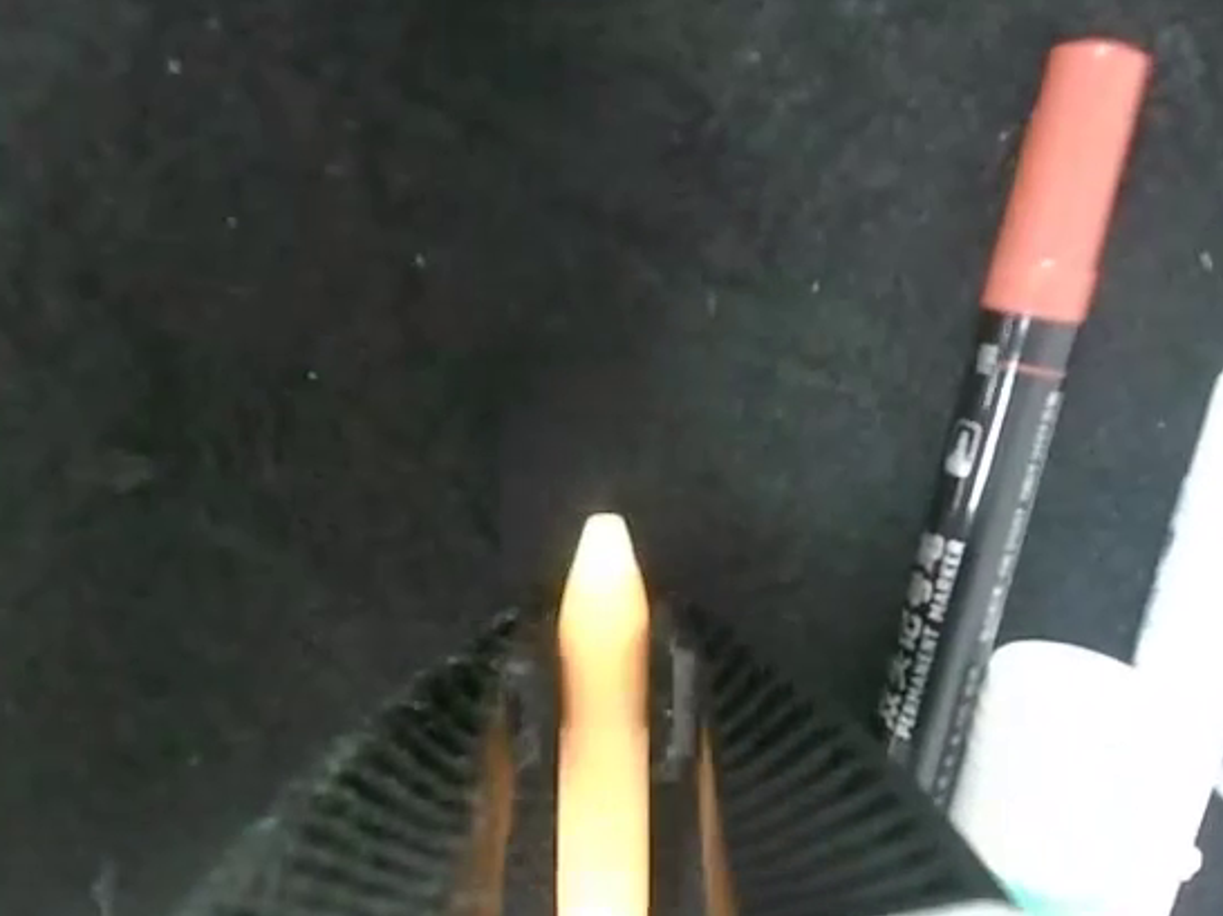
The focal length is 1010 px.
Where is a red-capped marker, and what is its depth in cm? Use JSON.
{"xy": [1002, 444], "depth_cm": 11.1}
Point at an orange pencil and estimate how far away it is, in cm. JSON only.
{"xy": [601, 737], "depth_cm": 12.4}
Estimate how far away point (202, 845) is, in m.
0.132
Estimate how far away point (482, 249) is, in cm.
10.9
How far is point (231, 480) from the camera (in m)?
0.116
